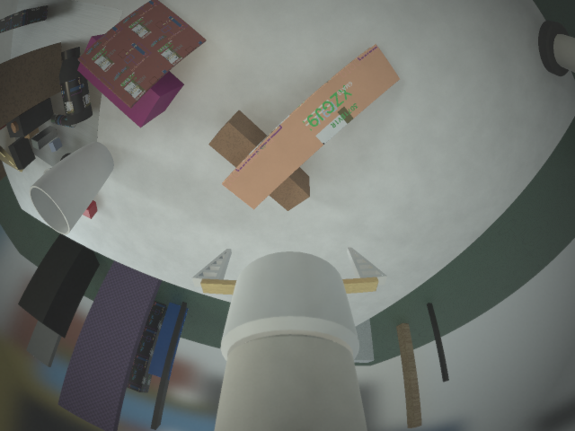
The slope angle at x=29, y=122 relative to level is 90°.
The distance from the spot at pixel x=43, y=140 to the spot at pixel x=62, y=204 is 19.2 cm.
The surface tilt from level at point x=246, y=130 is 89°.
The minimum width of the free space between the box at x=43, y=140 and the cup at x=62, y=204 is 8.7 cm.
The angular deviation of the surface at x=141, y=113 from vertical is 89°.
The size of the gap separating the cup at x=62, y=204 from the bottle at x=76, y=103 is 4.6 cm.
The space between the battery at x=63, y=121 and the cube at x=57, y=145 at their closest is 3.7 cm.
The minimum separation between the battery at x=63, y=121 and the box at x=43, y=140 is 2.0 cm.
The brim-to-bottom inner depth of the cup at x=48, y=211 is 13.3 cm.
